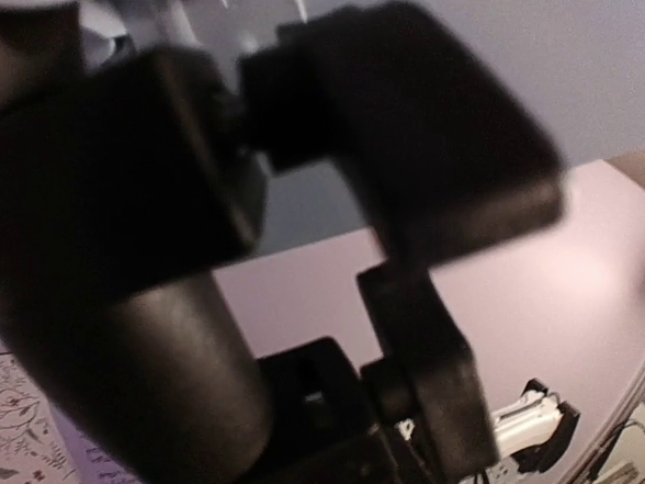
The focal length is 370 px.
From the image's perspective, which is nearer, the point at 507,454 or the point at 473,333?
the point at 507,454

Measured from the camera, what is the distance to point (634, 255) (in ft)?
2.086

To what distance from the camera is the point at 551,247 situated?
69.8 centimetres

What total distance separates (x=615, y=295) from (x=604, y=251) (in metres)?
0.100

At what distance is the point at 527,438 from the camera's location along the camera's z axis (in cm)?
36.3

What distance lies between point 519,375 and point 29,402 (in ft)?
2.961

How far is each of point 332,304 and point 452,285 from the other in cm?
25.7

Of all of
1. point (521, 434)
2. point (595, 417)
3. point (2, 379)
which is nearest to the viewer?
point (521, 434)

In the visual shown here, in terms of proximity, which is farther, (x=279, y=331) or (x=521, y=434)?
(x=279, y=331)

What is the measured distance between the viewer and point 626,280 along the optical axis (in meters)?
0.636

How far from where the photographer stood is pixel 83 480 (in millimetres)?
369

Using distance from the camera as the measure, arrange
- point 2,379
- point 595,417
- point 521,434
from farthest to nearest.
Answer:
1. point 595,417
2. point 2,379
3. point 521,434

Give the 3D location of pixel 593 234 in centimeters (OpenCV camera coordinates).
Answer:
(59.3, -1.3, 67.1)

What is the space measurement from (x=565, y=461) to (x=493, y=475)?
37.4 cm

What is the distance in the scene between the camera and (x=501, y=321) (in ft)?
2.332

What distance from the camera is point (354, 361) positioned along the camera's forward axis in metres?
0.769

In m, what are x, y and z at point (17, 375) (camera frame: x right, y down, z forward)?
(-0.484, 0.218, 0.432)

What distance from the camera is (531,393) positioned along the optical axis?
41.5cm

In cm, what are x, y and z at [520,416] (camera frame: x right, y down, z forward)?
(23.6, 20.7, 37.1)

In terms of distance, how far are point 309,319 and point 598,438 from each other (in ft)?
2.396

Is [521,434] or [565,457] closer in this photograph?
[521,434]

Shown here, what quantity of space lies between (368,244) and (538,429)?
1.663ft

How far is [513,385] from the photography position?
0.685m
